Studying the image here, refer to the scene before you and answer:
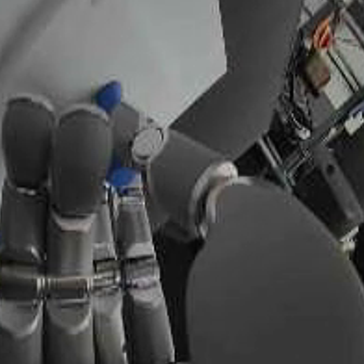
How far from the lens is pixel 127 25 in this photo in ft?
0.371

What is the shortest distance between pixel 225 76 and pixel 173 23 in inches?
4.65

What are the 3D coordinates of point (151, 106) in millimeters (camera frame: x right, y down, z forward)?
(-23, -46, 189)

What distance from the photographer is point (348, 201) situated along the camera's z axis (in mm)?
946

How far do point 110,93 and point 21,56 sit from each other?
0.053 m

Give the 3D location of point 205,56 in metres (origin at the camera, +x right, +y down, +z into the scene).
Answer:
(0.018, -0.078, 0.186)

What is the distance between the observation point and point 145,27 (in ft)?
0.404

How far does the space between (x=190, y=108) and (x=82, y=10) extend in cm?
16.6

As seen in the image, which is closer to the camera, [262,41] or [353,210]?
[262,41]

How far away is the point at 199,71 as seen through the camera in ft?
0.651

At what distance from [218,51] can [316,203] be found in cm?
104.9

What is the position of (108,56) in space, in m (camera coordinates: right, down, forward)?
(-0.037, -0.052, 0.120)

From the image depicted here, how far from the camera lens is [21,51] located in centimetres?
8.3

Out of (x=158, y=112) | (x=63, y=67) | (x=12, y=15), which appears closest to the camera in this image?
(x=12, y=15)

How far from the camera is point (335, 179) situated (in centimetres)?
96.2

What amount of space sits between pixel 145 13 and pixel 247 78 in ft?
0.632

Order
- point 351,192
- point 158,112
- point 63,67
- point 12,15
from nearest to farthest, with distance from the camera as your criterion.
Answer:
point 12,15 → point 63,67 → point 158,112 → point 351,192

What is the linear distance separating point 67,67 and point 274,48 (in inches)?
9.13

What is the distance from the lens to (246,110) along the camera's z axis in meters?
0.367

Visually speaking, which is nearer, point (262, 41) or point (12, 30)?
point (12, 30)

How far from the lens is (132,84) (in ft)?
0.499

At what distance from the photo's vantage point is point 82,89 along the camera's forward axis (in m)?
0.124
